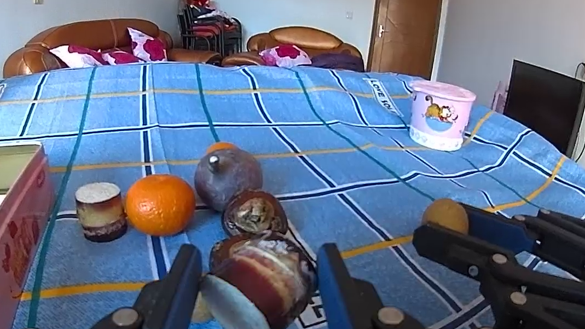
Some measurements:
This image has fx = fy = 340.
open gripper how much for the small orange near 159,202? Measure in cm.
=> roughly 4.5 cm
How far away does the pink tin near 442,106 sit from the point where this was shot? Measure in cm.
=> 39.7 cm.
